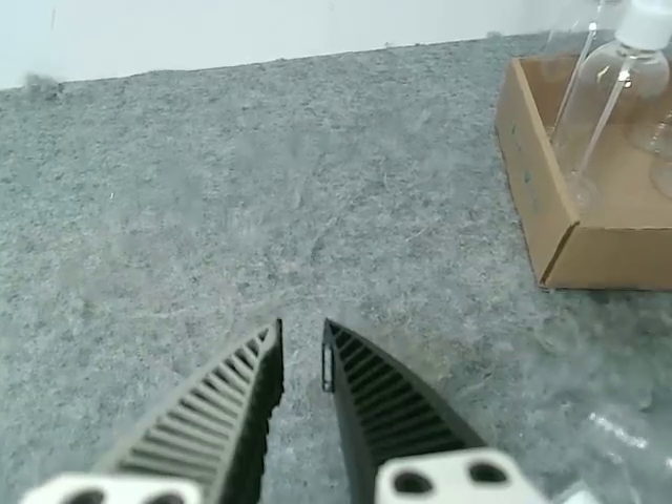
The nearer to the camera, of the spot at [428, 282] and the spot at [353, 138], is the spot at [428, 282].
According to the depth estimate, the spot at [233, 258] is 0.27m from the camera.
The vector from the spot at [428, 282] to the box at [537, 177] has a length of 0.08m.
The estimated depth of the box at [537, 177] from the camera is 0.25m.
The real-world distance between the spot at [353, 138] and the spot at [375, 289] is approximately 0.14m.
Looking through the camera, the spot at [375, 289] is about 0.24m away.
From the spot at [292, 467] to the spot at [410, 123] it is 0.25m.
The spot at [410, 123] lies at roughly 0.34m from the camera.
